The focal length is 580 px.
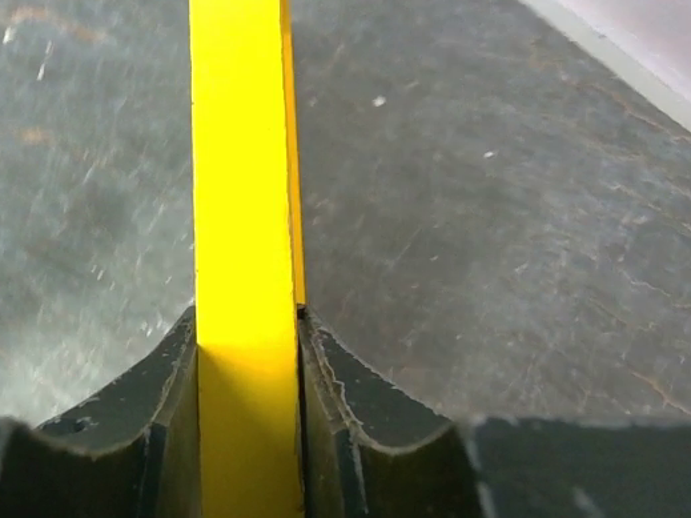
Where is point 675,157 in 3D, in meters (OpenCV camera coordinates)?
(0.260, -0.081, 0.500)

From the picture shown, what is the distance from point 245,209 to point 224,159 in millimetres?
12

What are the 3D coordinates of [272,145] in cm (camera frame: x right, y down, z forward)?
(-1.6, -2.5, 12.5)

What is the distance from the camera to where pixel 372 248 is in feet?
1.52

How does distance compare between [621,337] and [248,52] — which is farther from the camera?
[621,337]

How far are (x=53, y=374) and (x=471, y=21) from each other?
0.45 metres

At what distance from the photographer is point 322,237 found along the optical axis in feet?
1.51

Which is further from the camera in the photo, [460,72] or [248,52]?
[460,72]

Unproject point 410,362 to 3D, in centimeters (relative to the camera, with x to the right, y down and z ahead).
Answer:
(4.8, 7.9, 45.3)

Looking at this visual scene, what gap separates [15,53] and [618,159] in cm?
51.0

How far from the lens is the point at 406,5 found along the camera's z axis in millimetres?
497

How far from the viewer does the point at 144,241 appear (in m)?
0.45

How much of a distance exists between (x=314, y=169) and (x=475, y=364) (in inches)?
7.71

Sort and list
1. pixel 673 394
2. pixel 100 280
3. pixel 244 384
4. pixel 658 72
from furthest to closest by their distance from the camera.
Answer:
1. pixel 658 72
2. pixel 673 394
3. pixel 100 280
4. pixel 244 384

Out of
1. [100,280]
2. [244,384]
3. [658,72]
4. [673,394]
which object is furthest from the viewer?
[658,72]

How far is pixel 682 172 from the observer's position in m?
0.50

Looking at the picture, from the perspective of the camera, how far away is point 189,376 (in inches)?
3.63

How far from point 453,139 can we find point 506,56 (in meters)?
0.09

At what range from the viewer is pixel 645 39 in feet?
1.63

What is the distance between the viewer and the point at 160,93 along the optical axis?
0.46 metres

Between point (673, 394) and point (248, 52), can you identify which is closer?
point (248, 52)

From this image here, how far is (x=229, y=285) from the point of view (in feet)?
0.39

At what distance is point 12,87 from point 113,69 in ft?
0.29
